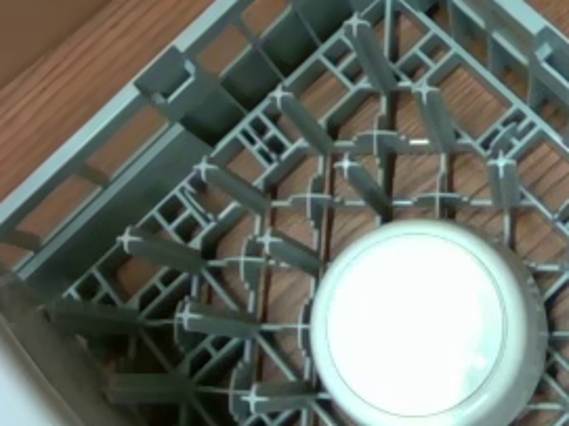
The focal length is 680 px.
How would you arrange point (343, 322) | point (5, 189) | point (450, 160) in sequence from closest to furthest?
1. point (343, 322)
2. point (450, 160)
3. point (5, 189)

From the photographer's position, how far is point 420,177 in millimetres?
401

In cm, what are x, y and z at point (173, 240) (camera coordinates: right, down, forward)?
(-6.5, 1.7, 43.2)

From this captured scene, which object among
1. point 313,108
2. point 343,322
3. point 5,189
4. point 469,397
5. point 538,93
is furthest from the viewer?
point 5,189

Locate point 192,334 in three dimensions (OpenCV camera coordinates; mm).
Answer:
(-52, 72, 413)

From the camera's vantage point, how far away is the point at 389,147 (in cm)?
41.0

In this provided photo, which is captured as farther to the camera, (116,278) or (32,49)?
(32,49)

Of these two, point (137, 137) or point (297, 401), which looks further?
point (137, 137)

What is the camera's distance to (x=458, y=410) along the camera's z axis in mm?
281

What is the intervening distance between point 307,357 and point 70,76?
0.891 ft

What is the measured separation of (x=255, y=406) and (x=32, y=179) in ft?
0.53

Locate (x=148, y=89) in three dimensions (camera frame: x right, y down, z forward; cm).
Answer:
(-6.9, -6.4, 37.2)

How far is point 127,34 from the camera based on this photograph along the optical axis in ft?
1.67

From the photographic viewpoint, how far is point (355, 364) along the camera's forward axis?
0.987 ft

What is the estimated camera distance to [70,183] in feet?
1.34

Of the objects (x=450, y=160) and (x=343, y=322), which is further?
(x=450, y=160)

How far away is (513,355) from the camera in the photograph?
0.921 feet

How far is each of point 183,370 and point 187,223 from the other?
0.09m

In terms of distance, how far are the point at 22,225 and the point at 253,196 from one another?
132 mm

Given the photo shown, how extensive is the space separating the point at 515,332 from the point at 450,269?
0.129 feet

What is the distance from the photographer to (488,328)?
285 millimetres

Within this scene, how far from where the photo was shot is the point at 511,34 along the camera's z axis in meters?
0.33

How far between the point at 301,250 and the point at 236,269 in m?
0.05
